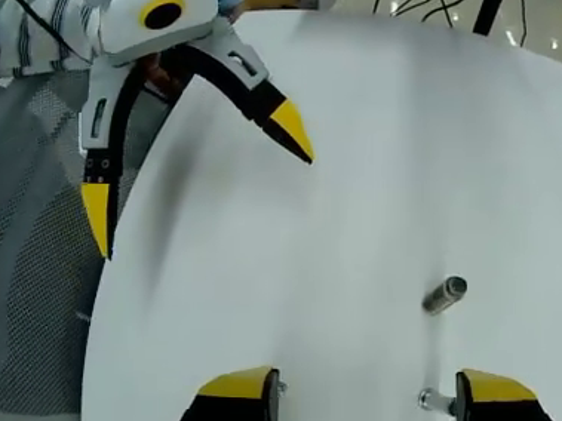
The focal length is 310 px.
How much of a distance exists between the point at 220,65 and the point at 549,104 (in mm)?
409

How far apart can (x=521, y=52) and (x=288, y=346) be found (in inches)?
21.18

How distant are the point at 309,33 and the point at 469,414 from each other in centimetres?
46.0

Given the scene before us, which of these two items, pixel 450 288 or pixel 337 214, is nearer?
pixel 450 288

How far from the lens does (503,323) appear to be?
189mm

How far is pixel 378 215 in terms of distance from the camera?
251 millimetres

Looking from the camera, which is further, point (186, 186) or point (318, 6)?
point (318, 6)

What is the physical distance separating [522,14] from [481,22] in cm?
257.0

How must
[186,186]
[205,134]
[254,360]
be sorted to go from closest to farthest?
1. [254,360]
2. [186,186]
3. [205,134]

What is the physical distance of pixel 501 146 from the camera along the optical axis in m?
0.27

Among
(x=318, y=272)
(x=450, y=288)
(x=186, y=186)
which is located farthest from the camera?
(x=186, y=186)

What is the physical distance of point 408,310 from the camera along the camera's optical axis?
21.0 cm

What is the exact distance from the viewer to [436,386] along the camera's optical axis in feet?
0.59

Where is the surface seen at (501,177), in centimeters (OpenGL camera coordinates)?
(21.2, 3.8, -25.0)

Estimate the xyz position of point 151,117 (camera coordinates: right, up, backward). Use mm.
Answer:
(-163, 112, -352)

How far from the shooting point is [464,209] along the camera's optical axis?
24.1cm

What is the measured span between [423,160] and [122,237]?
299 mm

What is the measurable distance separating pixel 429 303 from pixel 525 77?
1.236 feet

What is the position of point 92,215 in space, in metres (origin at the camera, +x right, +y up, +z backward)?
(-0.122, 0.000, -0.174)

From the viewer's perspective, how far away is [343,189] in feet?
0.88

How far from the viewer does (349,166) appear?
0.28 metres

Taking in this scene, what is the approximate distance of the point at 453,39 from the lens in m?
0.37

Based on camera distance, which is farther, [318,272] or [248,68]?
[318,272]
